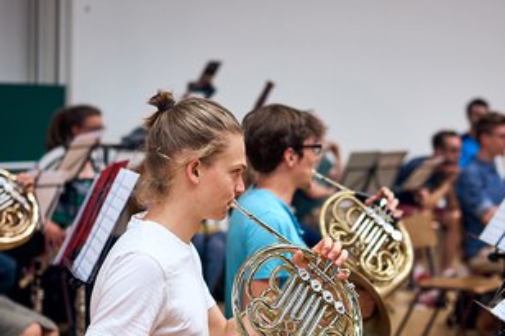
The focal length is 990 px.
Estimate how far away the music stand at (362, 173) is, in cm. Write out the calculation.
Opposite edges: (367, 151), (352, 190)
Actual size ~ 28.1 cm
Apparent size = sqrt((367 - 352)**2 + (190 - 151)**2) = 42 px
Depth = focal length * actual size / apparent size = 990 * 28.1 / 42 = 662.4 cm
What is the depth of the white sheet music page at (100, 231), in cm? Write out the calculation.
Opposite edges: (131, 170), (77, 279)
Actual size ~ 34.3 cm
Apparent size = sqrt((131 - 77)**2 + (279 - 170)**2) = 122 px
Depth = focal length * actual size / apparent size = 990 * 34.3 / 122 = 278.3 cm
